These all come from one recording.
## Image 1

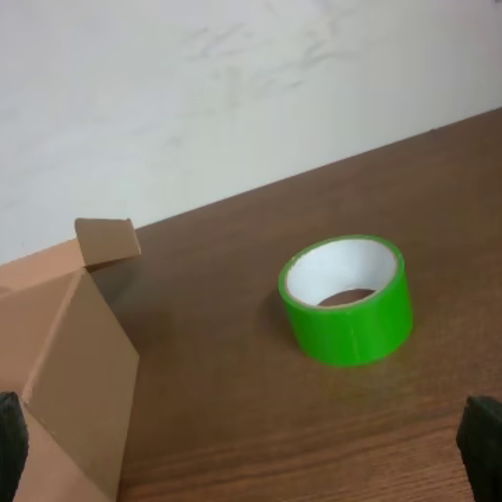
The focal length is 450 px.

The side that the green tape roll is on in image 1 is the right.
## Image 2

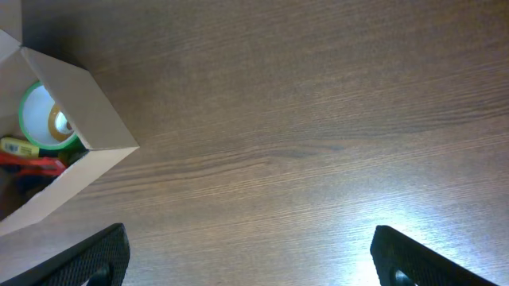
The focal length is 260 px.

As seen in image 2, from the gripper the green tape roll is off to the left.
